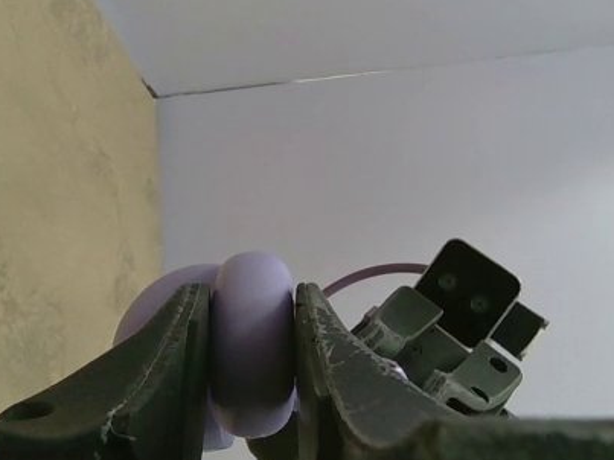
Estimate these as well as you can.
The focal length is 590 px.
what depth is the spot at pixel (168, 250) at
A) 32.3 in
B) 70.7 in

A)

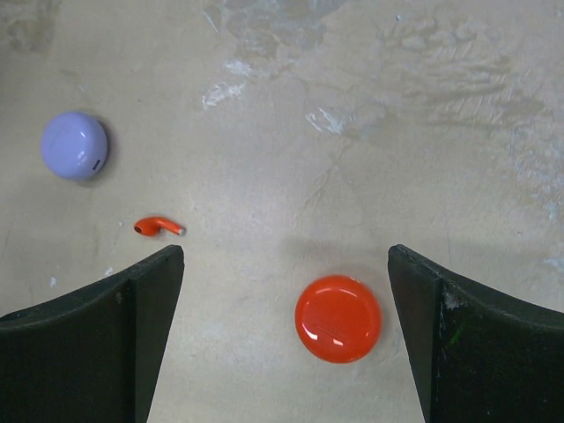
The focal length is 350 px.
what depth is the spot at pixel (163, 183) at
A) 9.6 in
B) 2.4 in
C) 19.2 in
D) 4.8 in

A)

